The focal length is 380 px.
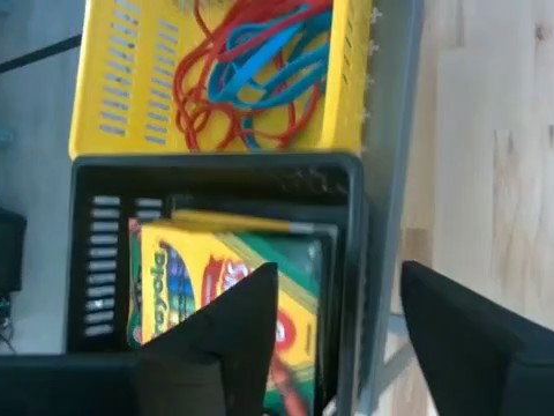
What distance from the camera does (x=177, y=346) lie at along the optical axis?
0.200 feet

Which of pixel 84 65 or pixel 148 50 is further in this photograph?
pixel 148 50

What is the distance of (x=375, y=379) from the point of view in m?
0.166

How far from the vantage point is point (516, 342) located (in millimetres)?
58

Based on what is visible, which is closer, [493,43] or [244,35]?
[244,35]

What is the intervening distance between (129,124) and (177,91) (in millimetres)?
34

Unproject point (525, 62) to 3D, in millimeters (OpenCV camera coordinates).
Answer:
(189, -110, 267)

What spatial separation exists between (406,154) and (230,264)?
94 mm

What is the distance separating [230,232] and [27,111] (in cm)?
267.5

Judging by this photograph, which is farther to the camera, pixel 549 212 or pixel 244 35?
pixel 549 212

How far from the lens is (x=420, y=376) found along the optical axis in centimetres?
28.9

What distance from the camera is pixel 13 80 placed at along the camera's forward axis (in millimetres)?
2467

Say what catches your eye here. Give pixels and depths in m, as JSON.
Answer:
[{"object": "black slotted plastic basket", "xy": [100, 247], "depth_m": 0.207}, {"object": "yellow-and-green crayon box", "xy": [197, 294], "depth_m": 0.172}]

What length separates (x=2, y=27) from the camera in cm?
247.8

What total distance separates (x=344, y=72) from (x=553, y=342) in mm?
108

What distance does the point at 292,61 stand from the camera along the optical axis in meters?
0.181

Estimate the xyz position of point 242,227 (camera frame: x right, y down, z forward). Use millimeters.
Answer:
(-15, 9, 169)

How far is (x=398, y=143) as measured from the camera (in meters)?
0.163
